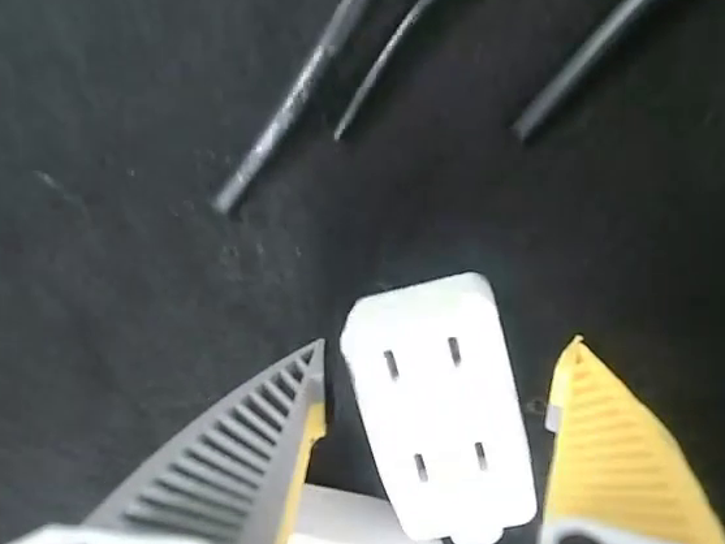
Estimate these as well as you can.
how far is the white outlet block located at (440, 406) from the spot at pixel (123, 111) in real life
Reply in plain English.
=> Measured point to point, the spot at pixel (123, 111) and the white outlet block located at (440, 406) are 3.2 inches apart.
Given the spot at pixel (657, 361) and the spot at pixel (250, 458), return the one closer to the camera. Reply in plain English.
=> In the depth comparison of the spot at pixel (657, 361) and the spot at pixel (250, 458), the closer one is the spot at pixel (250, 458).
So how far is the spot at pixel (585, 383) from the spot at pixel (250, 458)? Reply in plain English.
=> Measured in 3D, the distance from the spot at pixel (585, 383) to the spot at pixel (250, 458) is 2.4 inches.
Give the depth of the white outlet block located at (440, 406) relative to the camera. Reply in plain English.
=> From the viewpoint of this photo, the white outlet block located at (440, 406) is 4.2 inches away.
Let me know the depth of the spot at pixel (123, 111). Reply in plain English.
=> The distance between the camera and the spot at pixel (123, 111) comes out to 4.5 inches.
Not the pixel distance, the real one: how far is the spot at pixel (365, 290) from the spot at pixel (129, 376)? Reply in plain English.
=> Straight-line distance, the spot at pixel (365, 290) to the spot at pixel (129, 376): 2.2 inches.
